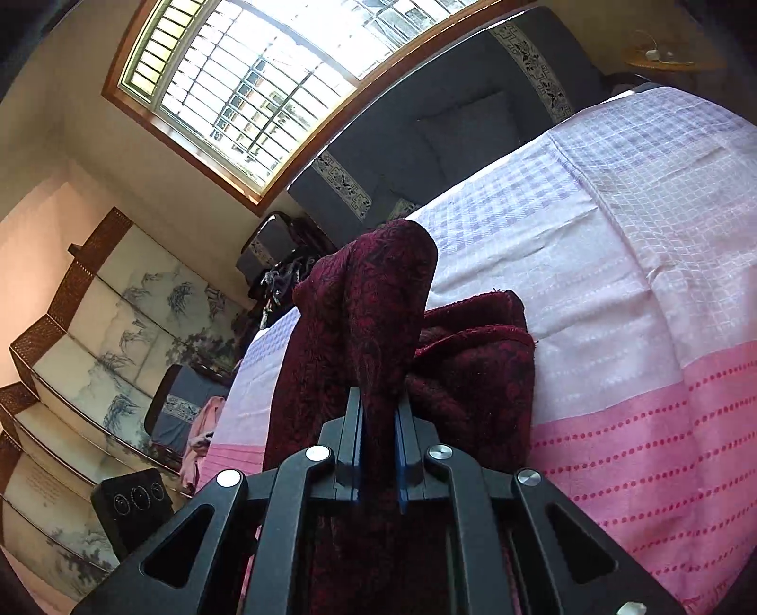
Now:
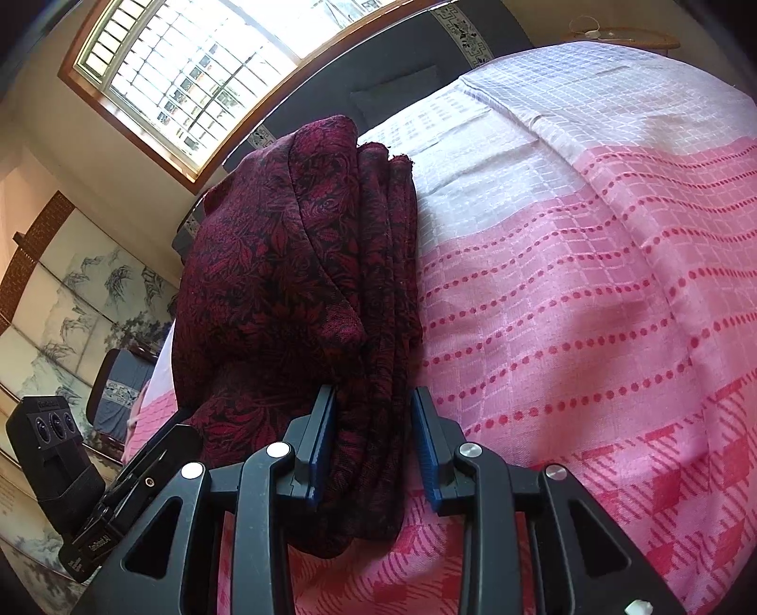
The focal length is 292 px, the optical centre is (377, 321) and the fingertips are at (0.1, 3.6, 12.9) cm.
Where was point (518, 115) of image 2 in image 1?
[636, 251]
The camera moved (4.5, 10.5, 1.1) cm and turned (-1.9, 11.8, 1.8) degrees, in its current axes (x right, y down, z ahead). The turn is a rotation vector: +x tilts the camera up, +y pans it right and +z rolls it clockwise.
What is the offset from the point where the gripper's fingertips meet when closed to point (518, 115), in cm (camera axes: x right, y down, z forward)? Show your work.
Match in image 1: (636, 251)
Lens distortion: too large to triangulate
Estimated depth ≈ 17.4 cm
Right of the camera ≈ 11.6 cm
Down from the camera ≈ -16.9 cm
Offset = (right, down, depth) - fingertips = (11.6, -16.9, 17.4) - (0.1, 3.6, 12.9) = (11.5, -20.5, 4.5) cm
Would the fingertips close on that exact spot? no
